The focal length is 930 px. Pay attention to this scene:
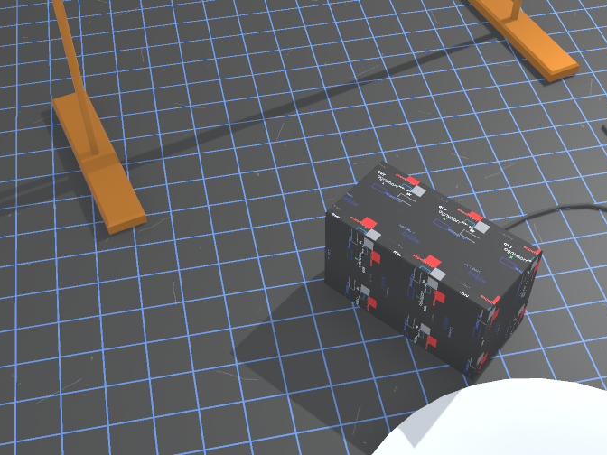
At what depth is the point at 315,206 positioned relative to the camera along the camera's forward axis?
2.370ft

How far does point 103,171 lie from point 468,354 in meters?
0.32

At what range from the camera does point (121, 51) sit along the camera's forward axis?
2.783ft

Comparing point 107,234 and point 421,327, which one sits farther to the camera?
point 107,234

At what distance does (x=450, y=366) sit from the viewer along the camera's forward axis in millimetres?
626

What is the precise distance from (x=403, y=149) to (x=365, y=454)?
0.28 metres

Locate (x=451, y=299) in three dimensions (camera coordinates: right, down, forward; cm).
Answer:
(9.2, 4.5, 57.7)

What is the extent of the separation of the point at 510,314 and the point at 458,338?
0.04 meters

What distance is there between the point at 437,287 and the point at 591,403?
0.12 m

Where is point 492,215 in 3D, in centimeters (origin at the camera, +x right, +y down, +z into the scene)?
(14.6, -0.9, 71.5)

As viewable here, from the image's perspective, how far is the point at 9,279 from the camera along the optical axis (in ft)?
2.22

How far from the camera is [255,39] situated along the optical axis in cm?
85.9

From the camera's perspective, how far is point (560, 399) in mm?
592

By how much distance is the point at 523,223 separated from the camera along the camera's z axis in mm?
709

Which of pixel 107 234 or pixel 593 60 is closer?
pixel 107 234

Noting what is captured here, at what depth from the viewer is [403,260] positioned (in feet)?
1.92
